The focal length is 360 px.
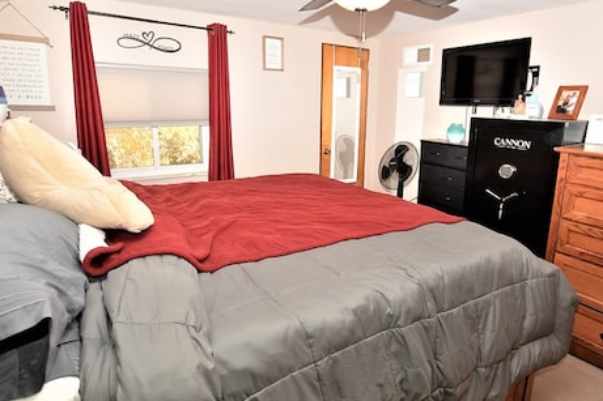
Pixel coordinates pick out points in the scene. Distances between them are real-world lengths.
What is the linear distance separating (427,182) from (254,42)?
2.38 meters

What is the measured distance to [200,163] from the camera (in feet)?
13.1

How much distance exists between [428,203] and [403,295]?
268 cm

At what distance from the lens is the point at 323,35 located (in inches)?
167

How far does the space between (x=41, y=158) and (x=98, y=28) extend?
2.42 m

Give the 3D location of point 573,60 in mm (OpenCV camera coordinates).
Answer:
(2264, -1163, 2775)

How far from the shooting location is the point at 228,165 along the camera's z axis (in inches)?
152

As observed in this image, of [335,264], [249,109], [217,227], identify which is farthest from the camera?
[249,109]

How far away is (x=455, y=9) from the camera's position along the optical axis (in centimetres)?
303

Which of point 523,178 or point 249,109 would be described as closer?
point 523,178

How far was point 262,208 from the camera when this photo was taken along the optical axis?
2275 mm

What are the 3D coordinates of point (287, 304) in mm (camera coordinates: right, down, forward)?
(-41, 337, 1219)

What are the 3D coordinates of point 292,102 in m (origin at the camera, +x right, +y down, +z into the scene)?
(-0.09, -1.17, 4.26)

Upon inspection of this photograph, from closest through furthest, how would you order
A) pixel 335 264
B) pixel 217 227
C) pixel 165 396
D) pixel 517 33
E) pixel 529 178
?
pixel 165 396 < pixel 335 264 < pixel 217 227 < pixel 529 178 < pixel 517 33

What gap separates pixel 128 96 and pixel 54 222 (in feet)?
8.33

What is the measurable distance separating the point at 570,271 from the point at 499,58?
82.2 inches

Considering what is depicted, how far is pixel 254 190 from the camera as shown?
2.75 m

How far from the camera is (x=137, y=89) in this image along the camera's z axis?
3528mm

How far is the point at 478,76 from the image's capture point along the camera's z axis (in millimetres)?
3465

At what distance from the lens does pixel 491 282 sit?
154cm

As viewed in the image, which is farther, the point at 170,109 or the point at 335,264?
the point at 170,109

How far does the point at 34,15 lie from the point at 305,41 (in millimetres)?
2483
